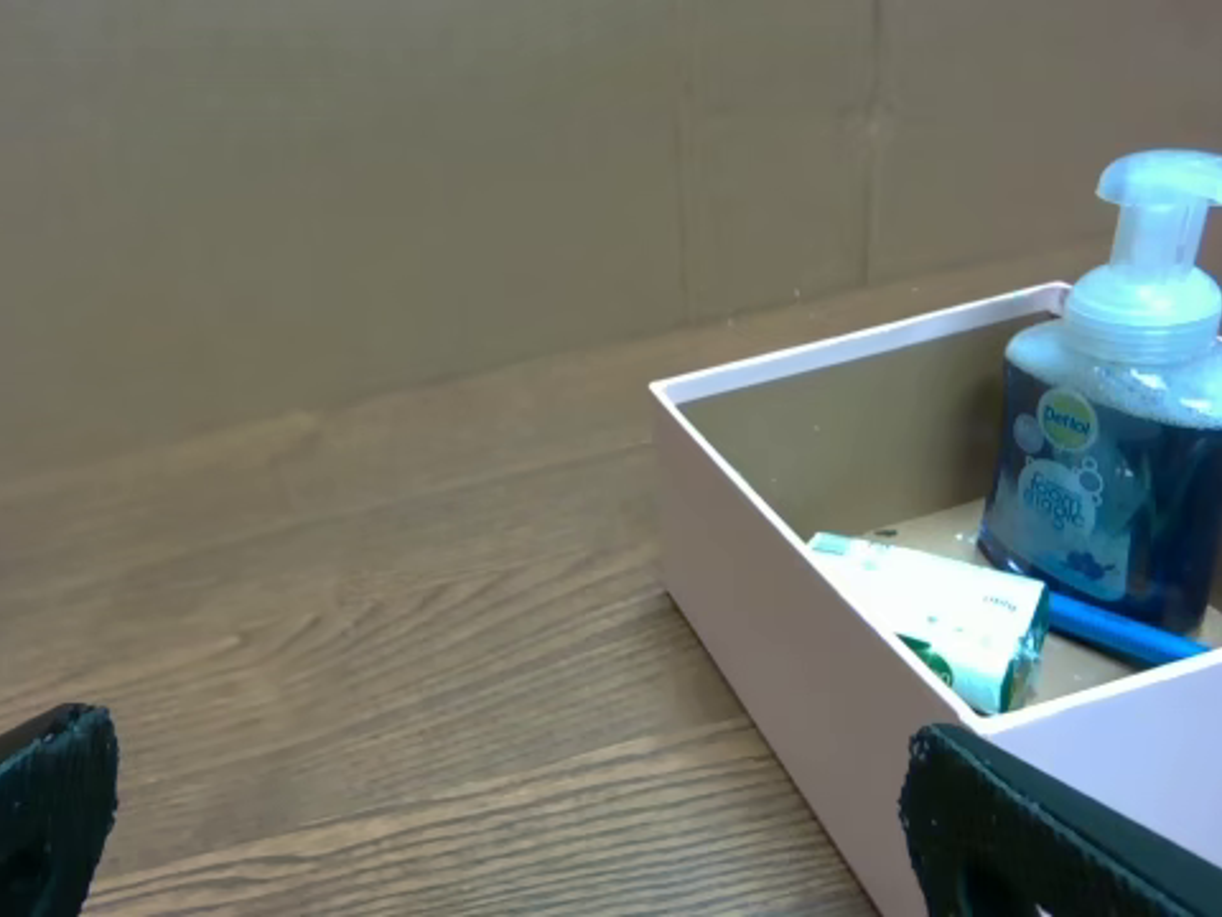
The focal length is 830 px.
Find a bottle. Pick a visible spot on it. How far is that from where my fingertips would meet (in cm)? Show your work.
Where the fingertips would meet: at (498, 753), depth ≈ 9.5 cm
Bottle: at (1141, 403), depth ≈ 26.7 cm
Ahead = object depth − fingertip depth = 26.7 − 9.5 = 17.2 cm
Right of the fingertips ≈ 20.8 cm
Down from the fingertips ≈ -5.2 cm
Straight-line distance = √(ahead² + right² + down²) = √(17.2² + 20.8² + (-5.2)²) = 27.5 cm
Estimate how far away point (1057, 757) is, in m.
0.170
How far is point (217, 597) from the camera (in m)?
0.429
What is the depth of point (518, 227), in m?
0.581
